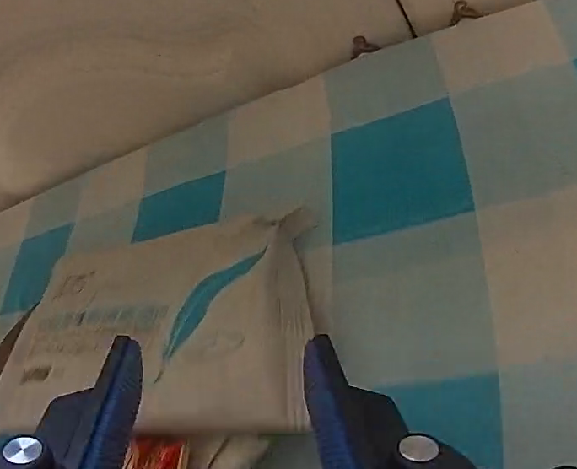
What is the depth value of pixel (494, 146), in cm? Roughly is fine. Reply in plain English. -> Pixel (494, 146) lies at roughly 18 centimetres from the camera.
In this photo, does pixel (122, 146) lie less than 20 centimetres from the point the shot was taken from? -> no
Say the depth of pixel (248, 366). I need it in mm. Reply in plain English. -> From where the picture was taken, pixel (248, 366) is about 148 millimetres away.
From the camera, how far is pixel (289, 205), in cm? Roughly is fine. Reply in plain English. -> The camera sees pixel (289, 205) at a depth of 22 centimetres.
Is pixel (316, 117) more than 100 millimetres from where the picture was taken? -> yes
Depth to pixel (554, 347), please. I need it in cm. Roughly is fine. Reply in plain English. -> Measured from the camera, pixel (554, 347) is 14 centimetres away.
